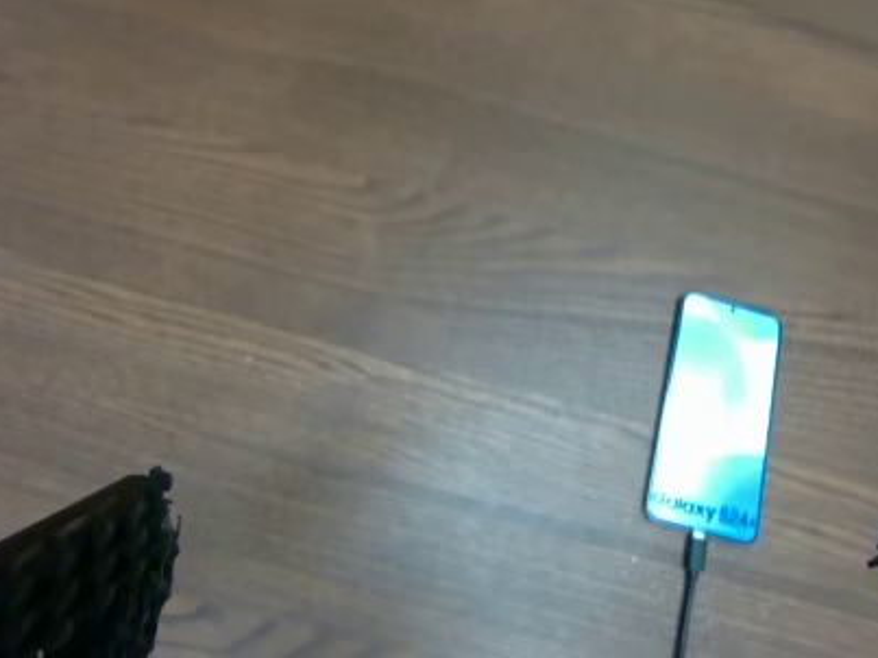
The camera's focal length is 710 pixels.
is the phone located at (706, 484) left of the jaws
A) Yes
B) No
B
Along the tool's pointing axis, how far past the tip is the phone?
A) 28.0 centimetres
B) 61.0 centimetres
A
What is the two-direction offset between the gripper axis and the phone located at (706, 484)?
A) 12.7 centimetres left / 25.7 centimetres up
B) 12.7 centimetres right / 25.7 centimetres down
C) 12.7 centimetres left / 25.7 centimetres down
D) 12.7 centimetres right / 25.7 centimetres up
B
